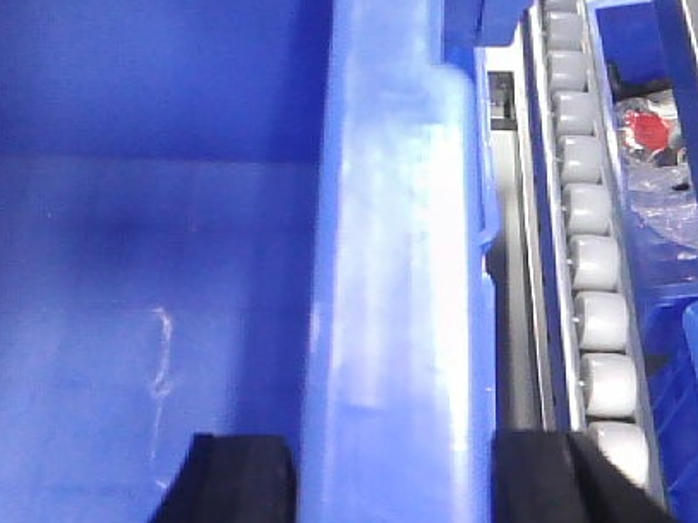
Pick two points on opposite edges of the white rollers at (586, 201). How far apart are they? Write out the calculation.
True size ≈ 2.8 cm
Endpoints: (561, 205), (612, 198)
Size in pixels = √((612 − 561)² + (205 − 198)²) = 51 px
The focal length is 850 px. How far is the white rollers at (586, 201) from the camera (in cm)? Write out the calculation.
Distance = focal length × true size / size in pixels = 850 × 2.8 / 51 = 46.7 cm
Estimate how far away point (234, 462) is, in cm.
10.4
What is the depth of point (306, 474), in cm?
9.7
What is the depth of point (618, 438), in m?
0.391
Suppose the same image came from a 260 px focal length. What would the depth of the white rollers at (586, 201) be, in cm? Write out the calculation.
Distance = focal length × true size / size in pixels = 260 × 2.8 / 51 = 14.3 cm
